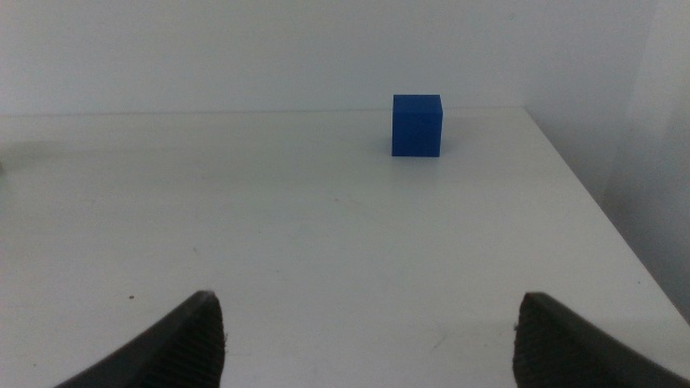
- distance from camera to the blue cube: 497 mm.
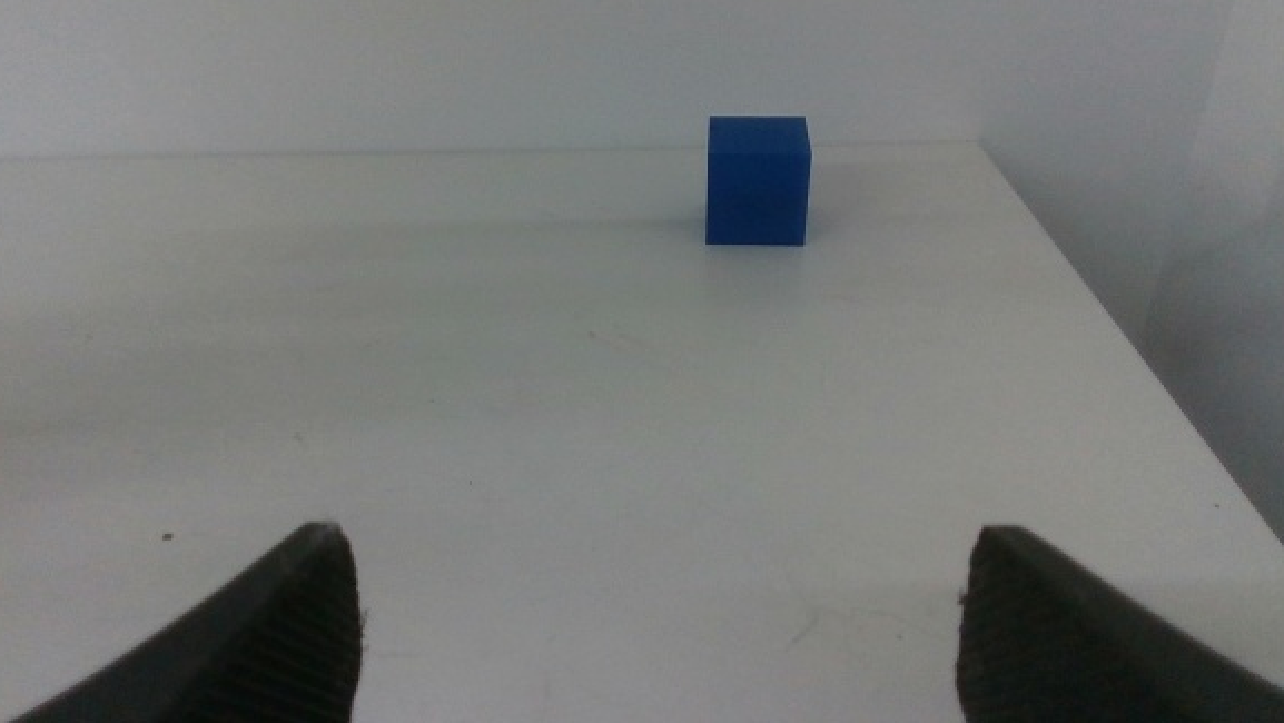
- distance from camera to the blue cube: 496 mm.
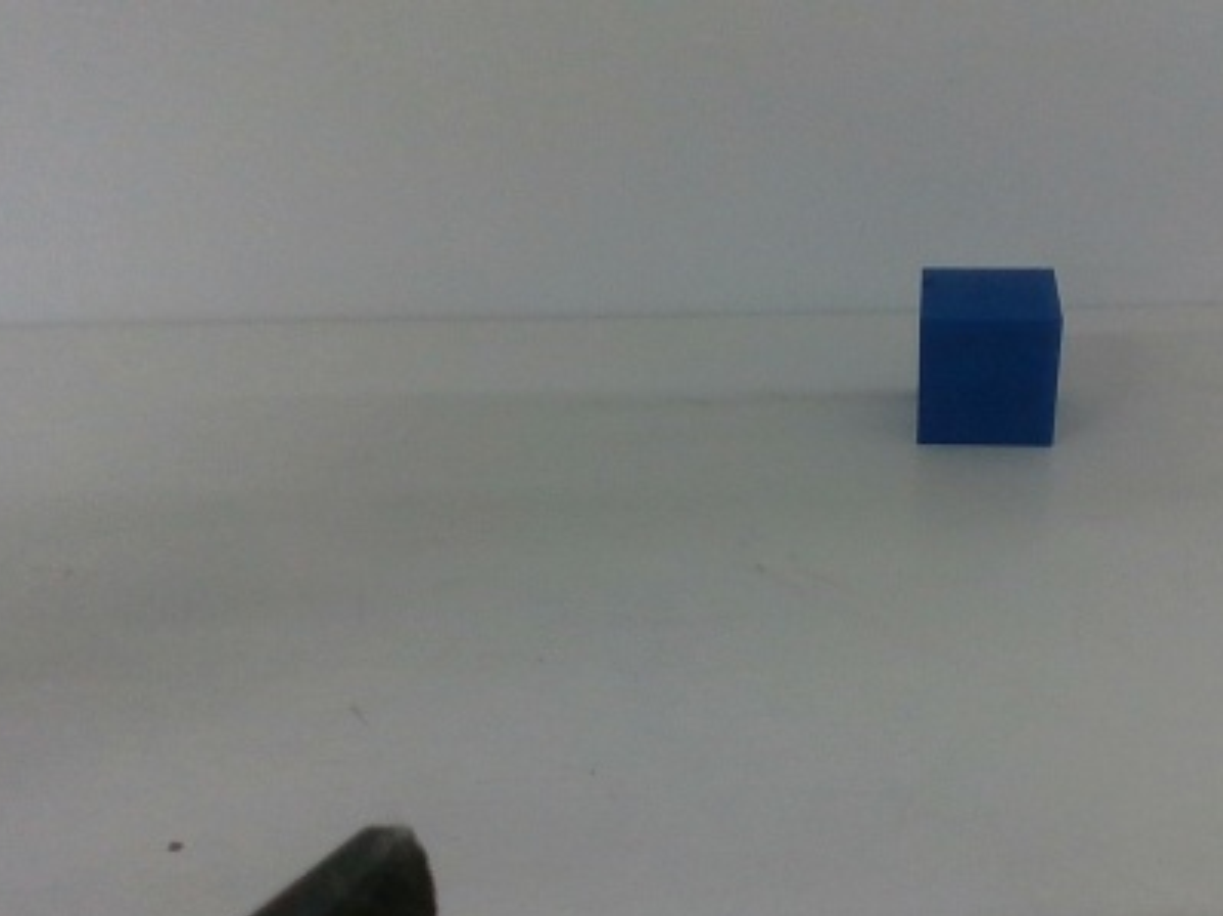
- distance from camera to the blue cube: 496 mm.
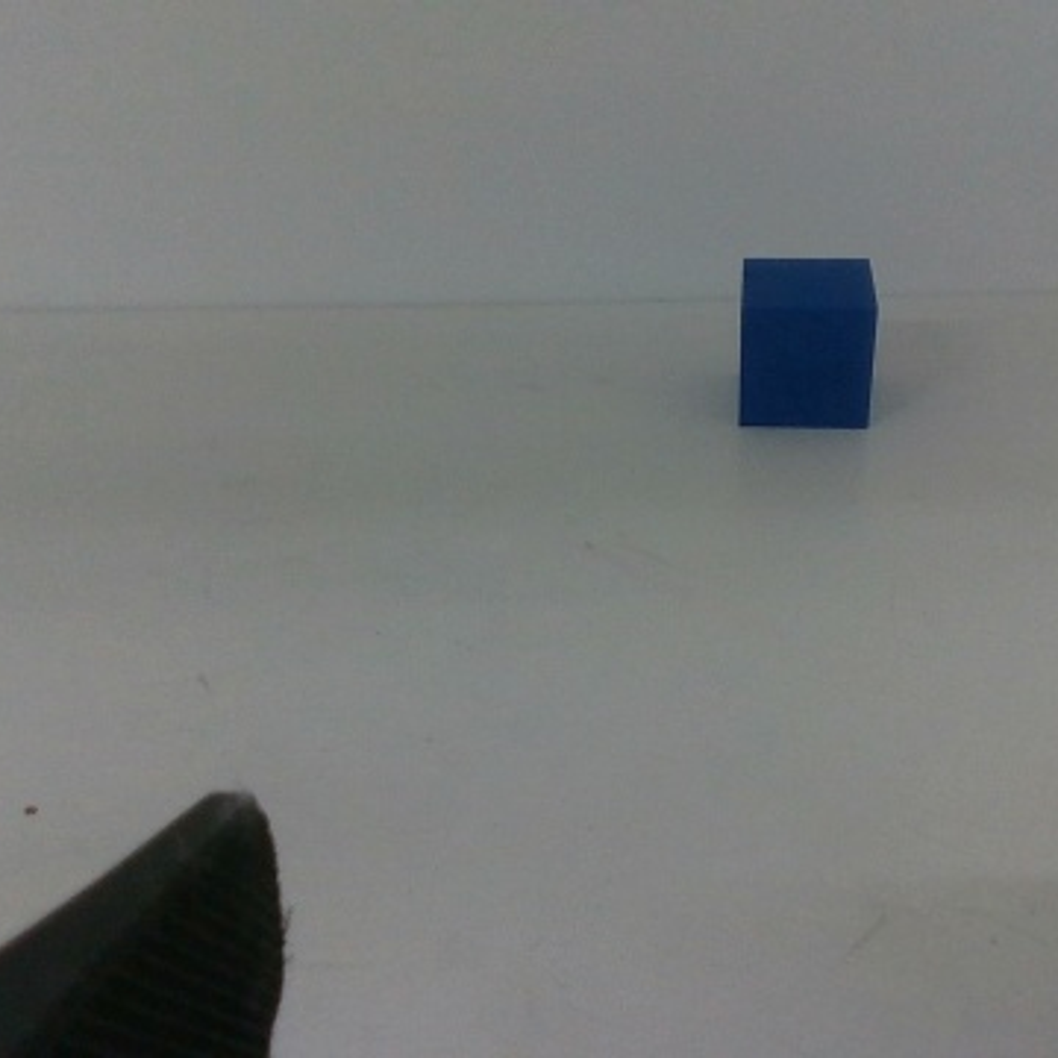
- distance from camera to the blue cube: 496 mm.
